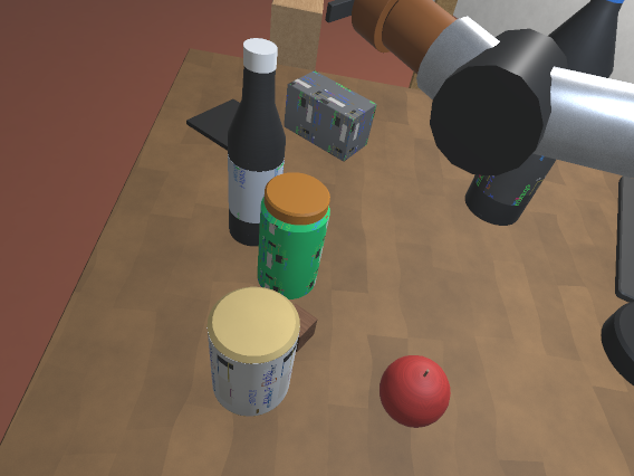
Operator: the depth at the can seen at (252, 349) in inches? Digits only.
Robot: 14.0
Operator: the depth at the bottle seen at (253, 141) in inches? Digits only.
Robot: 18.6
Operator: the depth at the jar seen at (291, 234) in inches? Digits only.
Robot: 17.5
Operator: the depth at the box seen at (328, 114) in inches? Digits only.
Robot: 27.2
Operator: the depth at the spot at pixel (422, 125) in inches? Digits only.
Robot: 32.5
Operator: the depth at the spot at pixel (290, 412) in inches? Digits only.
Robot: 17.1
